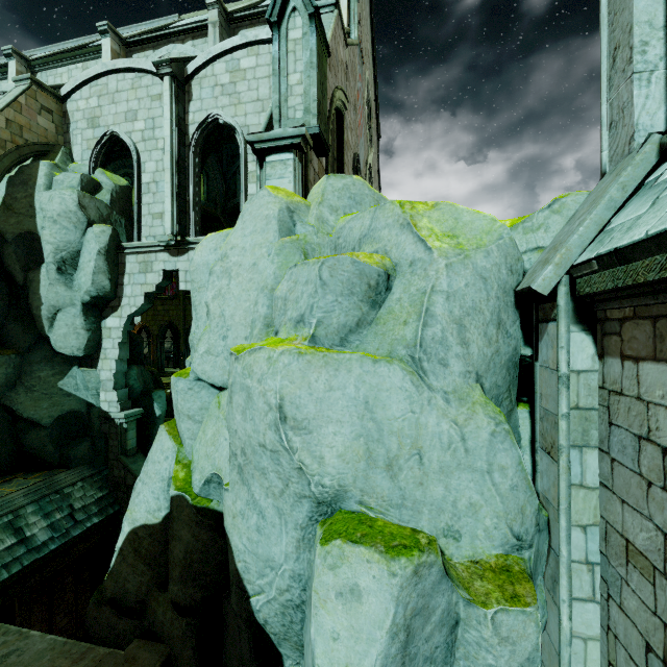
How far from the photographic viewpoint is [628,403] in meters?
2.96

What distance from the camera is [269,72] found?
38.8ft

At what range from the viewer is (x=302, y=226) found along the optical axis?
5703 millimetres

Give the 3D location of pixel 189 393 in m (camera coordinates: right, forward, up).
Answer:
(-2.65, 6.12, -1.10)

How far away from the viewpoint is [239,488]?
4219 mm

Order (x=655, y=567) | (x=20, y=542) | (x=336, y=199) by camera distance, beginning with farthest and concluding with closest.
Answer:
(x=20, y=542) > (x=336, y=199) > (x=655, y=567)

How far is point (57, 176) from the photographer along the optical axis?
12531 millimetres

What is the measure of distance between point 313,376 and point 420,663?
2.52 m

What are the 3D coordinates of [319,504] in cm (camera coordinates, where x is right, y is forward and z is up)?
(-14, 331, -170)

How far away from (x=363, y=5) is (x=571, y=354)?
21937 millimetres

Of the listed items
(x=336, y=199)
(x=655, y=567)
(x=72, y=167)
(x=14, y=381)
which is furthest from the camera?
(x=72, y=167)

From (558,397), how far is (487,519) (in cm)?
146

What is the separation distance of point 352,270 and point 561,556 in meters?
3.78

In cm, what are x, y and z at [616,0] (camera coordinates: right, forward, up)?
(319, 376, 376)

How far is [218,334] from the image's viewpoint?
5844 millimetres

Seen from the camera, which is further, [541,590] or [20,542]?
[20,542]

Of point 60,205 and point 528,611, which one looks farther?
point 60,205

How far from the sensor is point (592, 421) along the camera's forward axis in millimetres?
3426

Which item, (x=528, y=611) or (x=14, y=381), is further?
(x=14, y=381)

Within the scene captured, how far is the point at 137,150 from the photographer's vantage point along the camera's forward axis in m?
12.9

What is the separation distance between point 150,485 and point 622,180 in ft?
27.3

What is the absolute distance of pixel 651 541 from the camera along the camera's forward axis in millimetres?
2688

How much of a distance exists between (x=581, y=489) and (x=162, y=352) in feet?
111
